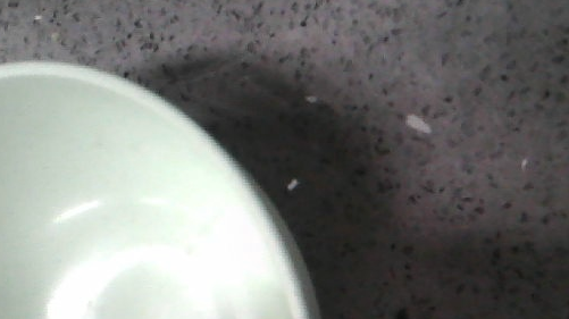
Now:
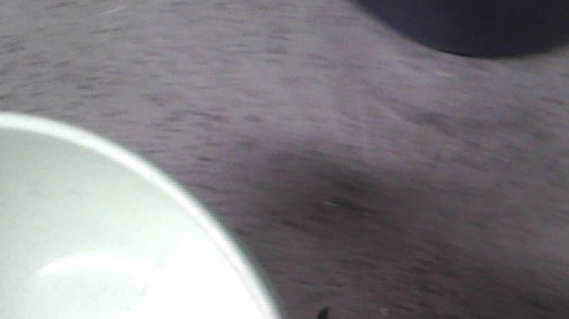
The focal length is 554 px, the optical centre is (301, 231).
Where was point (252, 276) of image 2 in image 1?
moved
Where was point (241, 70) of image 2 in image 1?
out of view
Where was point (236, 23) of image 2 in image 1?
out of view
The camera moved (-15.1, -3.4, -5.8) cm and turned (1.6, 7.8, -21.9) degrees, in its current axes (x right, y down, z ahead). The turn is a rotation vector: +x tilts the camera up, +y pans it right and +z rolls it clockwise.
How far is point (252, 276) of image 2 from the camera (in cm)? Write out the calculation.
Same point in image 1: it moved, so can't triangulate
Estimated depth ≈ 11.4 cm
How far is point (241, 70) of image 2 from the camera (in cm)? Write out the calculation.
Same point in image 1: out of view, so can't triangulate
Estimated depth ≈ 24.6 cm
